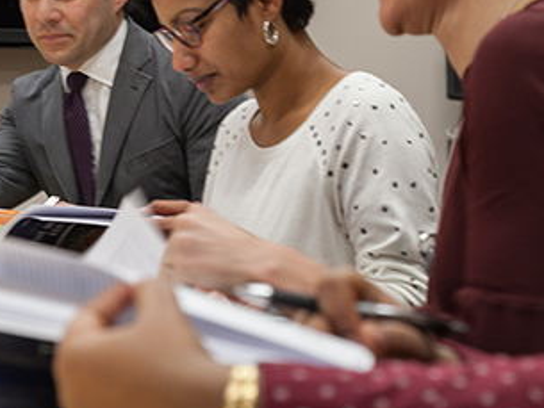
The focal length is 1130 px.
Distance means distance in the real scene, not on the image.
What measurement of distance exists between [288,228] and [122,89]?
916 mm

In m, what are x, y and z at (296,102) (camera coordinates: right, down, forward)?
(0.04, -0.16, 1.81)

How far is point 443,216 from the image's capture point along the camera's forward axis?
1.10 meters

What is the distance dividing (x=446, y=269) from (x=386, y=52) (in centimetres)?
319

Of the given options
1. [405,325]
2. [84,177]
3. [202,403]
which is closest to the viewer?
[202,403]

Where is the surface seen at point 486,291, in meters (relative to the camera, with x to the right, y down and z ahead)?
(0.18, 0.07, 0.95)

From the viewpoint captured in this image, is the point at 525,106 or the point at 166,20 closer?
the point at 525,106

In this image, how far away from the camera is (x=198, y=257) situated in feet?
3.50

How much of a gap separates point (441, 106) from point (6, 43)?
64.0 inches

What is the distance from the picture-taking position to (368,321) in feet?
2.67

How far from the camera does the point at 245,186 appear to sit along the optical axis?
1824 millimetres

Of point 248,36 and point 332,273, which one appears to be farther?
point 248,36

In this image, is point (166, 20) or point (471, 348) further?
point (166, 20)

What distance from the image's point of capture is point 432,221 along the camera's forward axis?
158 cm

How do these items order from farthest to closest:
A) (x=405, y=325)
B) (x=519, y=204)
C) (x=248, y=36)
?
(x=248, y=36), (x=519, y=204), (x=405, y=325)

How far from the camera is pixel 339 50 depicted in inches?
164

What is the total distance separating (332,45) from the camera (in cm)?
418

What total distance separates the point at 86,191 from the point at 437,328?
185 cm

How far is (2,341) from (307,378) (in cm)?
20

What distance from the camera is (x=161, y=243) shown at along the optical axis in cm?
82

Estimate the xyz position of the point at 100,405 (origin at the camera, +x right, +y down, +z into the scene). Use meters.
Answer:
(-0.10, 0.11, 0.65)

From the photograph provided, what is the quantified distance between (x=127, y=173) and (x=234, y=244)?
4.70ft

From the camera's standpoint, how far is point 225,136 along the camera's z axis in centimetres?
197
